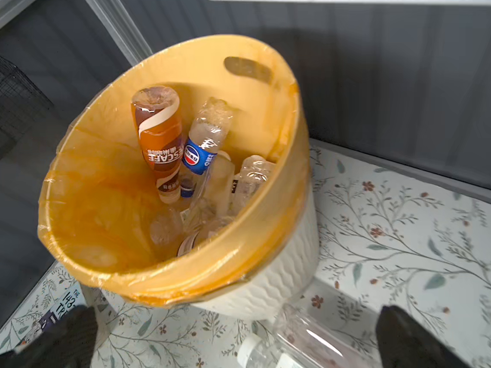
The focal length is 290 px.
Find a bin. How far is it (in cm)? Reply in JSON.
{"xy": [253, 265], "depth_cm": 23.7}
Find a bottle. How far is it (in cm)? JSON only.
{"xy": [156, 102], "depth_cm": 35.0}
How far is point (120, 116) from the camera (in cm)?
36.0
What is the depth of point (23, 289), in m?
0.646
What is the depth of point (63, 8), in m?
0.565
